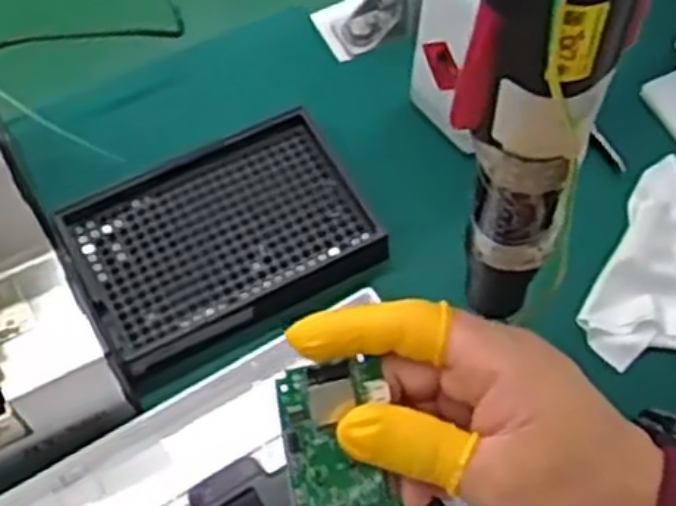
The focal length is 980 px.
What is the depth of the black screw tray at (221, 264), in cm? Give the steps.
Edge pixels: (85, 304), (344, 175)
Actual span ≈ 14.1 cm
Span in the image = √((344 − 85)² + (304 − 175)²) = 289 px
Depth = focal length × actual span ÷ span in the image = 980 × 14.1 ÷ 289 = 47.8 cm
